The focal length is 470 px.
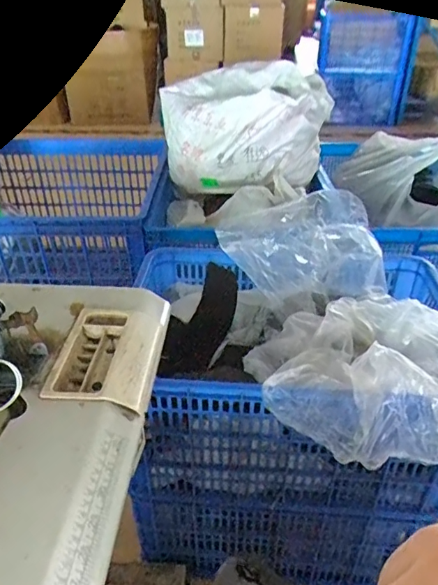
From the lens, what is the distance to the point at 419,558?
0.20m

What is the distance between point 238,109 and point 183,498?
997 mm

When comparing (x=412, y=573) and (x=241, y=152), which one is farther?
(x=241, y=152)

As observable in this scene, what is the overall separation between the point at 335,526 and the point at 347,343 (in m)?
0.36

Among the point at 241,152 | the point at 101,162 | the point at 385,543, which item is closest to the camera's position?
the point at 385,543

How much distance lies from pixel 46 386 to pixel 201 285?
56.7cm

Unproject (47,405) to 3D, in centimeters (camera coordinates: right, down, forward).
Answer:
(-17.0, 11.2, 46.2)

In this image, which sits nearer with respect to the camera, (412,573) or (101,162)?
(412,573)

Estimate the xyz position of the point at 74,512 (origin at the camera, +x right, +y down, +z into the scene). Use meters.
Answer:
(-0.117, 0.178, 0.378)

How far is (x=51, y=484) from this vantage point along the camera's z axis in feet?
1.29

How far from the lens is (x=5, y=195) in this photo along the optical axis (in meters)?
2.01

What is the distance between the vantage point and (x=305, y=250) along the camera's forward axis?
92.3 centimetres

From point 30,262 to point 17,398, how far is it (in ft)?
3.41

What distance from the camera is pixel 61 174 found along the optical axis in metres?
2.02

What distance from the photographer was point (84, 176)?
2.02 metres

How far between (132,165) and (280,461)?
149.7cm

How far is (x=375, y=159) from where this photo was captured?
1.71 metres

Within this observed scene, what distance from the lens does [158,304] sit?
2.024 ft

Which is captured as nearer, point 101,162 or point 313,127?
point 313,127

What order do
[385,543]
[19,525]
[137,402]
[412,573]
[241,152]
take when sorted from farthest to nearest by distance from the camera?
[241,152]
[385,543]
[137,402]
[19,525]
[412,573]

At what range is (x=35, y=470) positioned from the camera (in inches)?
15.87

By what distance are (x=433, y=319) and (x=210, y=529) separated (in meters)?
0.58

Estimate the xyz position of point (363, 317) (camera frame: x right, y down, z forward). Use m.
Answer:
(0.246, 0.043, 0.799)
